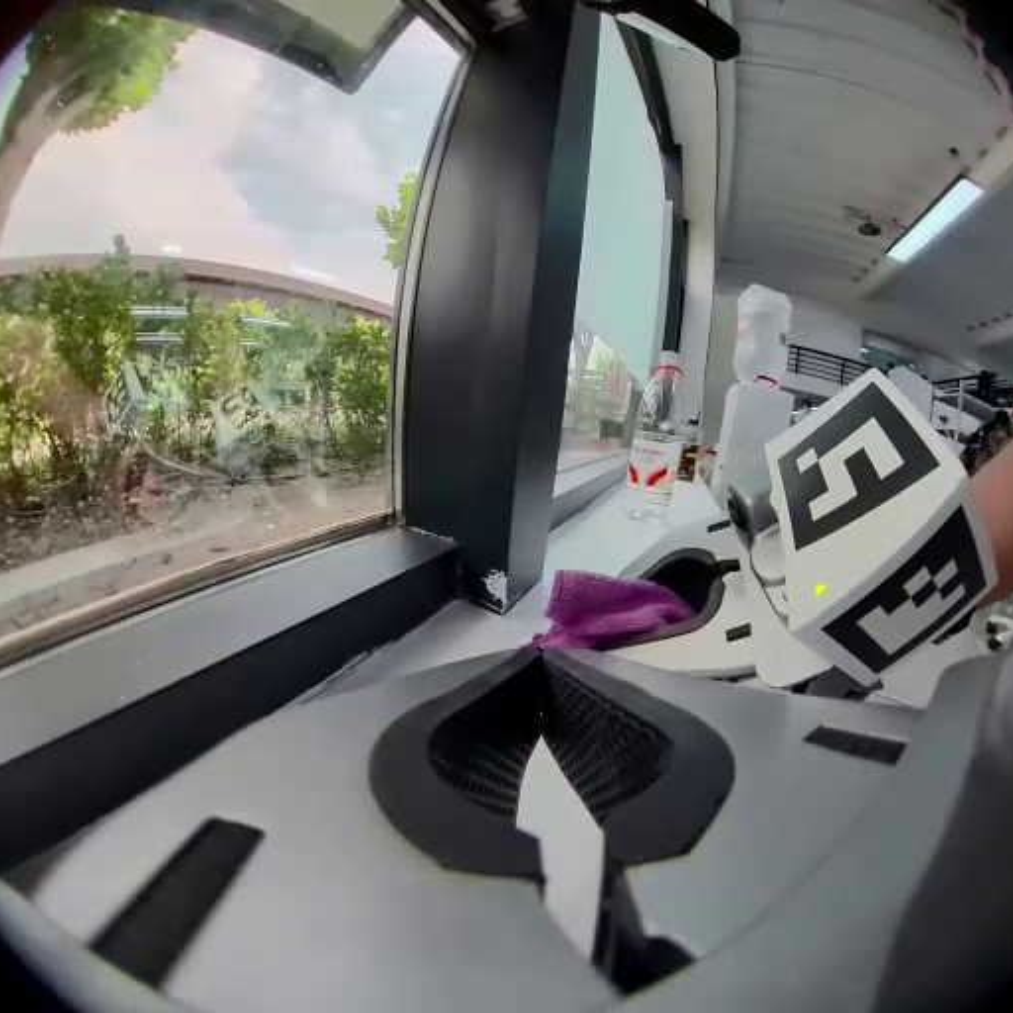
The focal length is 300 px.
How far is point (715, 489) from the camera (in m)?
1.335
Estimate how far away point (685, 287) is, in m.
2.097
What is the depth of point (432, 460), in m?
0.231
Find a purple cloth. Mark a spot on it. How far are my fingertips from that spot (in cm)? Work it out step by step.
Where the fingertips would meet: at (554, 641), depth ≈ 11.0 cm
Purple cloth: at (596, 610), depth ≈ 15.4 cm
Ahead = object depth - fingertip depth = 15.4 - 11.0 = 4.4 cm
Right of the fingertips ≈ 2.6 cm
Down from the fingertips ≈ 0.4 cm
Total distance = √(ahead² + right² + down²) = √(4.4² + 2.6² + 0.4²) = 5.1 cm
